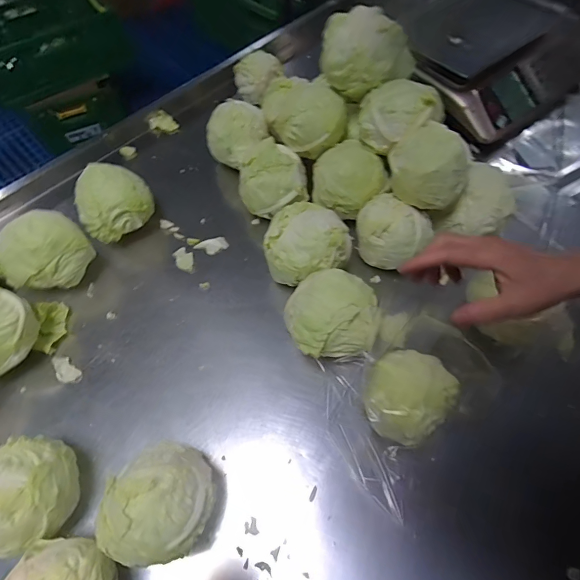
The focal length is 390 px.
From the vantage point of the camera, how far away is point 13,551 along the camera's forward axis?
0.420 meters

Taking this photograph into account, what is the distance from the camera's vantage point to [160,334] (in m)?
0.621

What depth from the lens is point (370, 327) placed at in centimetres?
51.8

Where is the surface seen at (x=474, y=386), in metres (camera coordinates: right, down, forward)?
(0.264, 0.139, 0.562)

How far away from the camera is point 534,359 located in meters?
0.583

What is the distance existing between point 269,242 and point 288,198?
0.113 metres

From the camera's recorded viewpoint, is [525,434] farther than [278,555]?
Yes

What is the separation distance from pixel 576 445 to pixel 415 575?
0.890 feet

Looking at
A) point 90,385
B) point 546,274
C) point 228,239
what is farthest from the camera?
point 228,239

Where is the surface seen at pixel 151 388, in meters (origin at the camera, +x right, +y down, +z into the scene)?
(-0.204, 0.145, 0.575)

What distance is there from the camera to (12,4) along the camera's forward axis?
2.050m

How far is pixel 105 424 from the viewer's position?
551mm

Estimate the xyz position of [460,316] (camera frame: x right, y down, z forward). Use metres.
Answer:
(0.140, 0.021, 0.323)

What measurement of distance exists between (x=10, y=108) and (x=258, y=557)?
2.022 m

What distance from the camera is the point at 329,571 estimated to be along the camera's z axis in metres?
0.462

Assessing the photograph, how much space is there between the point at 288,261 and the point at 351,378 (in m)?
0.194

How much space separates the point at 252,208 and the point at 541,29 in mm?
838

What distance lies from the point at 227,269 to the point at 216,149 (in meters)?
0.245

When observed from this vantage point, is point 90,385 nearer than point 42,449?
No

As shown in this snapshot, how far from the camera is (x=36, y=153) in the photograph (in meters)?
1.835

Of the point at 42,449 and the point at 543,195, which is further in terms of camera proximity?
the point at 543,195

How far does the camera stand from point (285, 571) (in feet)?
1.510

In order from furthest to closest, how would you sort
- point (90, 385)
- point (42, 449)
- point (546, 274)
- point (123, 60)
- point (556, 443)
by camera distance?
point (123, 60) → point (90, 385) → point (556, 443) → point (42, 449) → point (546, 274)
